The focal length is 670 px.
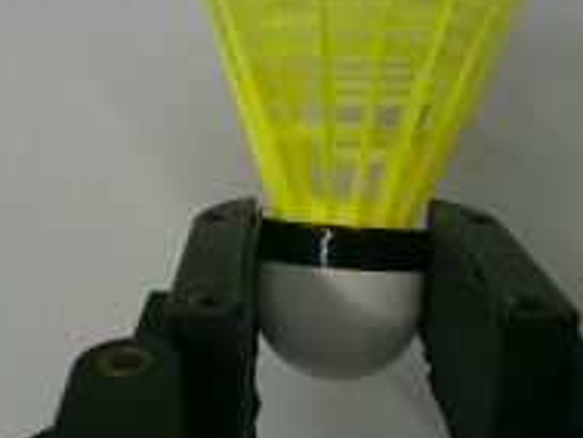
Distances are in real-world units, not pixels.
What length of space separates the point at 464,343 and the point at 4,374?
0.12m

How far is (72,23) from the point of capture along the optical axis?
0.18 m

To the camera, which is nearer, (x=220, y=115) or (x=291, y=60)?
(x=291, y=60)

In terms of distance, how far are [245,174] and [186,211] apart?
0.054ft

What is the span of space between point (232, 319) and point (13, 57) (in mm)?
142

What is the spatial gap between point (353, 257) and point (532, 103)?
3.34 inches

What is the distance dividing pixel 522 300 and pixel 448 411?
0.02 m

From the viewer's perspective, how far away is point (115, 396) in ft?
0.21

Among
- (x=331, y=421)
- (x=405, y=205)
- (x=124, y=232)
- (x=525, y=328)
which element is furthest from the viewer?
(x=124, y=232)

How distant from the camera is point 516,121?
152mm

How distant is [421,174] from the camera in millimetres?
91

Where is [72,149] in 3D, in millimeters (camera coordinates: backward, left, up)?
(-169, 56, 18)

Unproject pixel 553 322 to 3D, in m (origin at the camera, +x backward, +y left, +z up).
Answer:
(-0.070, -0.027, -0.011)

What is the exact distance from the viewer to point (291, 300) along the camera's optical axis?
89 millimetres

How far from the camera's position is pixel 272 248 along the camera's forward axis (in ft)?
0.30

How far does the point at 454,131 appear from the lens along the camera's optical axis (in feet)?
0.30

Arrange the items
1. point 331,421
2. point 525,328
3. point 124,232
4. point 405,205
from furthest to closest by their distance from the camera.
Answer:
point 124,232 → point 331,421 → point 405,205 → point 525,328

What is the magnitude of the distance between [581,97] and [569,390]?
0.10 m

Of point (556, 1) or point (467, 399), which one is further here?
point (556, 1)

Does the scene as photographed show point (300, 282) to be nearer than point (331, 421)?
Yes

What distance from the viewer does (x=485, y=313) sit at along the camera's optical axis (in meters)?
0.07

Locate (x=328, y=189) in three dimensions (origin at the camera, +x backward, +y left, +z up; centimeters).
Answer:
(-9.0, -0.5, 0.4)

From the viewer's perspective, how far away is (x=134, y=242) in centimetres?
15.9
